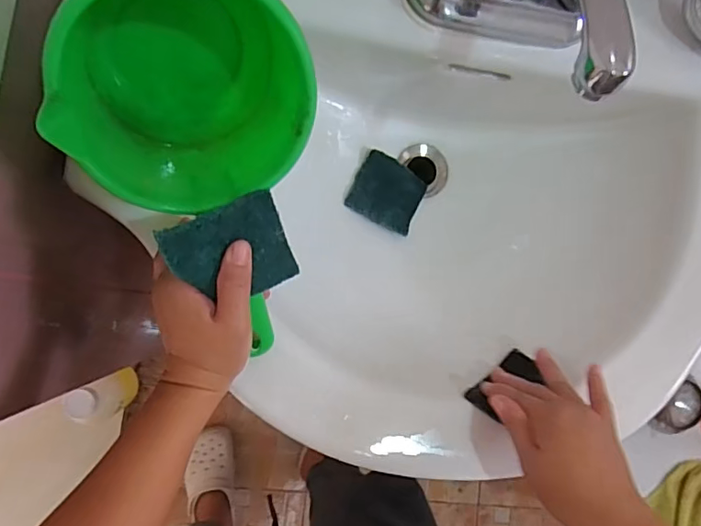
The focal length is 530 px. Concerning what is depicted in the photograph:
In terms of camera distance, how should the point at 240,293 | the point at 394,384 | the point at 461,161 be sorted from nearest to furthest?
the point at 240,293 < the point at 394,384 < the point at 461,161

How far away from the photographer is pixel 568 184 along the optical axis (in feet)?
1.82

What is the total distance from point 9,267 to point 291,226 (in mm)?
245

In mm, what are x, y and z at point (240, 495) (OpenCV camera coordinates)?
(-234, 492, 1123)

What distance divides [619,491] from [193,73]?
1.351 feet

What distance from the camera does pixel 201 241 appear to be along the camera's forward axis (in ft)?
1.04

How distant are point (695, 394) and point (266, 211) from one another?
0.75 metres

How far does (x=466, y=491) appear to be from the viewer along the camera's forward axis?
1229mm

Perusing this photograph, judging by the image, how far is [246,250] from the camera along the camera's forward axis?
33.9cm

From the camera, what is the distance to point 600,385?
42.4cm

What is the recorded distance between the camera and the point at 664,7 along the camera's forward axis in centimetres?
45.6

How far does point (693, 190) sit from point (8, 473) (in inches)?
51.94

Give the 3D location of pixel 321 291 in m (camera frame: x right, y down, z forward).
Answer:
(-0.028, 0.028, 0.508)

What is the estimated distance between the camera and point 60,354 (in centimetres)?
45.1

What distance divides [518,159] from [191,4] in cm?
36.3

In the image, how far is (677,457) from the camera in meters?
0.80

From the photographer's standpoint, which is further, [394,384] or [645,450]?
[645,450]

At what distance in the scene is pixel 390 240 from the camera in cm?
55.8

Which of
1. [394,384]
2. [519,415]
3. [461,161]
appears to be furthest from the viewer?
[461,161]

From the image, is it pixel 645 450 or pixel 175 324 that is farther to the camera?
pixel 645 450

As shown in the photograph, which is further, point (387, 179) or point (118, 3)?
point (387, 179)

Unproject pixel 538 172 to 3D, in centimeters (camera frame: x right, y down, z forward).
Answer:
(20.0, -9.6, 56.8)

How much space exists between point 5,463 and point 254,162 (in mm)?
1120
